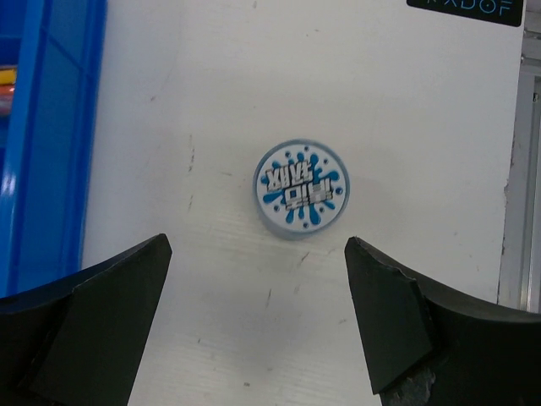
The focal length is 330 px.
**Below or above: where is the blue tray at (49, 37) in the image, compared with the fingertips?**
above

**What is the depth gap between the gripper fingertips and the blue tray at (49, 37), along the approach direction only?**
15 centimeters

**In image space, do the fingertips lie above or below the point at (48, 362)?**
above

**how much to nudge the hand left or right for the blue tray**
left 15 centimeters

